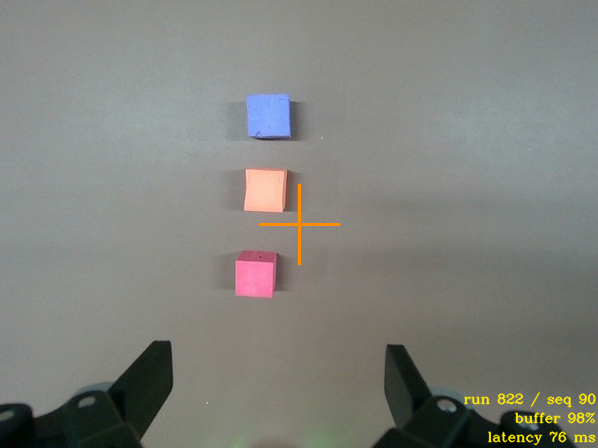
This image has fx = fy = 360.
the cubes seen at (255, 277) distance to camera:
57.5 centimetres.
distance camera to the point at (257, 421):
69.0 centimetres.
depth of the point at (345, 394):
67.8 centimetres.
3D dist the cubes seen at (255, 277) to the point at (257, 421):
31.4 centimetres.
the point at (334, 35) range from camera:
55.9 centimetres.
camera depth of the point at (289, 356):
66.3 centimetres.
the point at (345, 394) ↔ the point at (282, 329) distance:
17.7 centimetres.
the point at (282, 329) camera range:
65.3 centimetres.
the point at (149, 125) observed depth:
58.6 centimetres.
